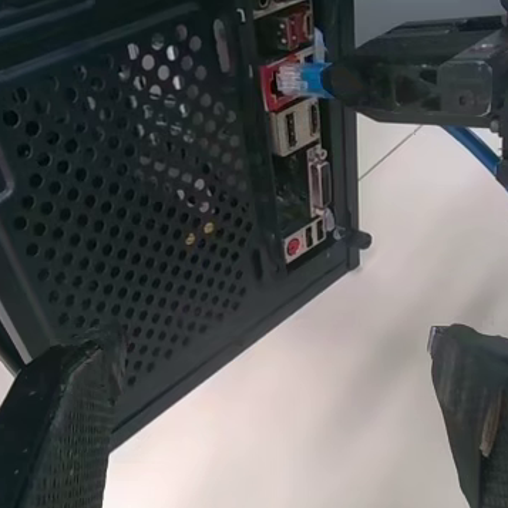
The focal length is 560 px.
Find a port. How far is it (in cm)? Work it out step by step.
Position in the image: (293, 130)
Endpoints: (293, 105), (295, 150)
Apparent span = √((295 − 293)² + (150 − 105)²) = 45 px
Physical span ≈ 2.1 cm
Distance from the camera = focal length × physical span / apparent span = 560 × 2.1 / 45 = 26.1 cm
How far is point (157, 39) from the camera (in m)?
0.194
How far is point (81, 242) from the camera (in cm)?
20.4
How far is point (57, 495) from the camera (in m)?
0.068
